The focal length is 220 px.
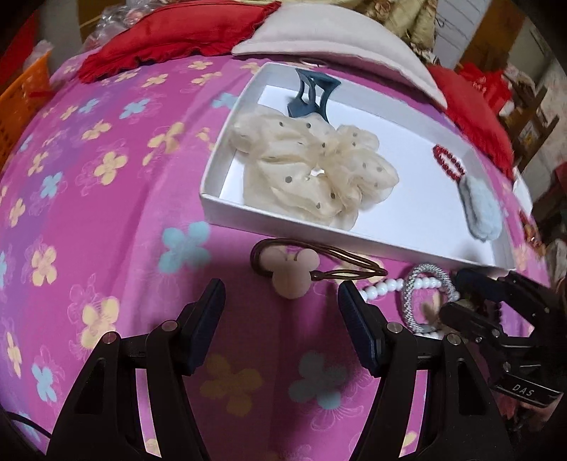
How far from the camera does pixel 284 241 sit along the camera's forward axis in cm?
13.6

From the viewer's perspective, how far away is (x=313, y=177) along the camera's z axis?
0.130m

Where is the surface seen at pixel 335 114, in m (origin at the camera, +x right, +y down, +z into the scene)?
(0.064, -0.136, 0.220)

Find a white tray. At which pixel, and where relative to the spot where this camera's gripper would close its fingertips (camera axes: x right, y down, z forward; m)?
[226, 207], offset (-0.029, -0.048, -0.015)

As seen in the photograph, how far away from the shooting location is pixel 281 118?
135 mm

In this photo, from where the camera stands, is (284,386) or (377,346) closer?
(377,346)

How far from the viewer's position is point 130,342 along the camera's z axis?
2.57 inches

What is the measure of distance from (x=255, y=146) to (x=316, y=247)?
0.075 m

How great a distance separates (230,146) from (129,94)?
20.9 centimetres

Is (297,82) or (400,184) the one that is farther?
(297,82)

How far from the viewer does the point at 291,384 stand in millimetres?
106

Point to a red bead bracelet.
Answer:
(448, 165)

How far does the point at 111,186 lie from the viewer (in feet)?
0.455

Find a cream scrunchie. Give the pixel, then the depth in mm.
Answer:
(312, 173), 132 mm

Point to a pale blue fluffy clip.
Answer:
[482,205]

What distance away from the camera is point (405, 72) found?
269 mm

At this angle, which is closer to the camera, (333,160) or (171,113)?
(333,160)

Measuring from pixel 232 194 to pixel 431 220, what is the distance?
0.607ft

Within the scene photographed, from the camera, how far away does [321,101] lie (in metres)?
0.161

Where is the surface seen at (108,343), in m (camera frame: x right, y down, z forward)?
(-0.067, 0.043, 0.057)

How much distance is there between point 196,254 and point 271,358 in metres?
0.078

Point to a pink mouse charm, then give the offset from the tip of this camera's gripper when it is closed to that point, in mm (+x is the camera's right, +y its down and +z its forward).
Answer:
(288, 271), offset (5, -11, 0)
